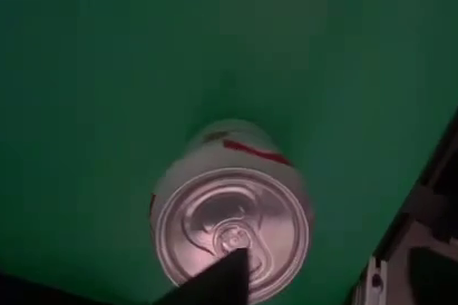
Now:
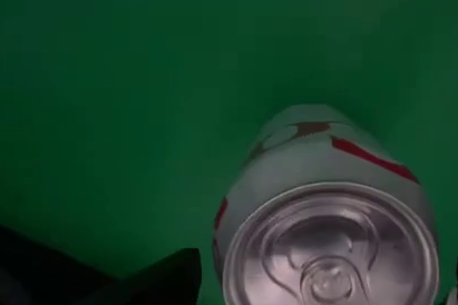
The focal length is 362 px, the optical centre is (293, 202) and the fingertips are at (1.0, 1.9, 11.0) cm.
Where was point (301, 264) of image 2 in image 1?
[211, 229]
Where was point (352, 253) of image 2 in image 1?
[246, 217]
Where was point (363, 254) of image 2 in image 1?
[254, 218]
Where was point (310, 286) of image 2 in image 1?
[220, 244]
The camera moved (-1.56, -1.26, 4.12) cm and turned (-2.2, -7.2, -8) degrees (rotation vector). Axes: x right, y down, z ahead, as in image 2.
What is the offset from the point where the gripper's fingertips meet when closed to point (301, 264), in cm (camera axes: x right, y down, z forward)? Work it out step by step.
Match in image 1: (211, 229)
Lens distortion: small
Corrected for the turn = (211, 229) rotated by (2.2, 7.2, 8) degrees = (256, 206)
Parallax in y = 206 - 264 = -58 px
Pixels from centre = 206 - 202 = 4 px
Depth = (focal length * move down - pixels from centre * move ahead) / parallax = (362 * (-1.26) - 4 * 4.12) / (-58) = (-456.12 - 16.48) / (-58) = -472.6 / (-58) = 8.1 cm
Right of the camera = (x - centre x) * depth / focal length = (301 - 293) * 8.1 / 362 = 0.2 cm
Down from the camera = (y - centre y) * depth / focal length = (264 - 202) * 8.1 / 362 = 1.4 cm
Offset = (right, down, depth) - fingertips = (0.2, 1.4, 8.1) - (1.0, 1.9, 11.0) = (-0.8, -0.5, -2.9) cm
Between the fingers? maybe
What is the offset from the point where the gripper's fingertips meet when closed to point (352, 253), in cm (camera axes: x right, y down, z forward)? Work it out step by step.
Match in image 1: (246, 217)
Lens distortion: small
Corrected for the turn = (246, 217) rotated by (2.2, 7.2, 8) degrees = (291, 200)
Parallax in x = 291 - 352 = -61 px
Pixels from centre = 291 - 293 = -2 px
Depth = (focal length * move right - pixels from centre * move ahead) / parallax = (362 * (-1.56) - (-2) * 4.12) / (-61) = (-564.72 - (-8.24)) / (-61) = -556.48 / (-61) = 9.1 cm
Right of the camera = (x - centre x) * depth / focal length = (352 - 293) * 9.1 / 362 = 1.5 cm
Down from the camera = (y - centre y) * depth / focal length = (253 - 202) * 9.1 / 362 = 1.3 cm
Offset = (right, down, depth) - fingertips = (1.5, 1.3, 9.1) - (1.0, 1.9, 11.0) = (0.5, -0.6, -1.9) cm
Between the fingers? maybe
